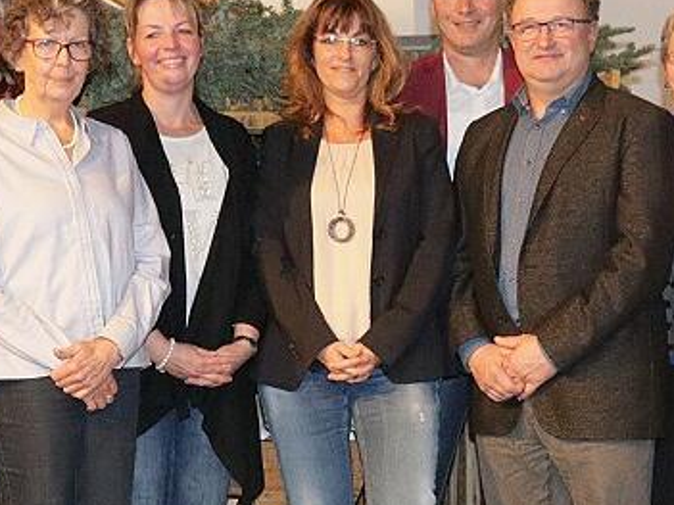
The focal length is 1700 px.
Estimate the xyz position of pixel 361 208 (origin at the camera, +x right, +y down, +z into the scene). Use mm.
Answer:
(56, -99, 3828)

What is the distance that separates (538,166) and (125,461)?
3.59 ft

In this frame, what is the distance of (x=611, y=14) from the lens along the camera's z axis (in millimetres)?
6848

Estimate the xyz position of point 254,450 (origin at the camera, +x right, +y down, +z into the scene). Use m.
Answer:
(-0.19, 0.45, 3.88)

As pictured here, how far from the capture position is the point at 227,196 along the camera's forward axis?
3.90 metres

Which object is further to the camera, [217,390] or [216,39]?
[216,39]

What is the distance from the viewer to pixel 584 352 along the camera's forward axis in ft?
11.7

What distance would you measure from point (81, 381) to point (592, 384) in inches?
42.2

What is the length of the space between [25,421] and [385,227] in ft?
3.02

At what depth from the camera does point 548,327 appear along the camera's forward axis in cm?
359

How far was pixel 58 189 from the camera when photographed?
3.50 meters

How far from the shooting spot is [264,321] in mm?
3902

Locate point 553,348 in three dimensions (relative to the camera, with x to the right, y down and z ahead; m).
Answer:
(0.45, 0.20, 3.56)

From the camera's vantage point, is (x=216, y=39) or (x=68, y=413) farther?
(x=216, y=39)

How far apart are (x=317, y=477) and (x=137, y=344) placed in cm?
54

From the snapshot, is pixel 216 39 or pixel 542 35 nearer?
pixel 542 35

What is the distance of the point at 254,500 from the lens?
3973 mm

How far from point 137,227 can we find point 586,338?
39.0 inches

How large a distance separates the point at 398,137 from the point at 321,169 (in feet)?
0.63

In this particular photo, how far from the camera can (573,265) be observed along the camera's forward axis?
3631 mm

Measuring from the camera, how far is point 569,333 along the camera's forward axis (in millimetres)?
3554
